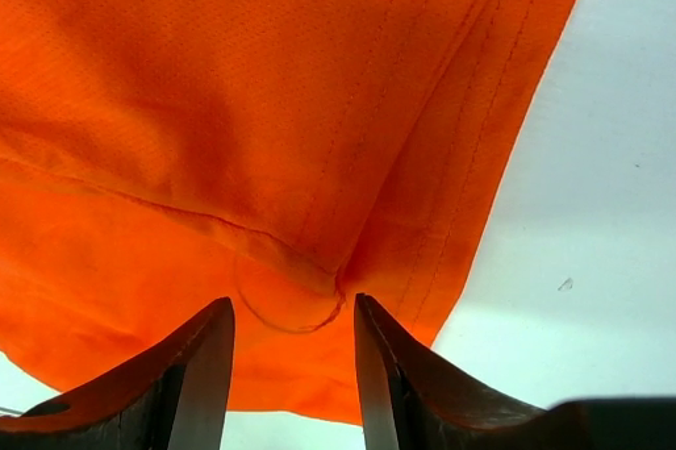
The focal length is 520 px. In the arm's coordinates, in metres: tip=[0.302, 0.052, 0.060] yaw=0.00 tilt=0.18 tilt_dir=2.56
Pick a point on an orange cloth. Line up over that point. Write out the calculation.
Orange cloth: pixel (153, 117)
Spot straight below the gripper: (307, 249)
Gap right in the picture ≈ -0.039 m
Gap up in the picture ≈ 0.046 m
Picture right, in the arm's axes = (cos(yaw), sin(yaw)) = (cos(0.00), sin(0.00)) = (1.000, 0.000)
Picture up, in the arm's axes = (-sin(yaw), cos(yaw)) = (0.000, 1.000)
Move = gap right · picture right + gap up · picture up = -0.039 · (1.000, 0.000) + 0.046 · (0.000, 1.000) = (-0.039, 0.046) m
New position = tip + move = (0.302, 0.052) + (-0.039, 0.046) = (0.263, 0.098) m
Length of the move = √((-0.039)² + 0.046²) = 0.060 m
Already lined up (within 0.02 m)? 0.060 ≥ 0.02, so no
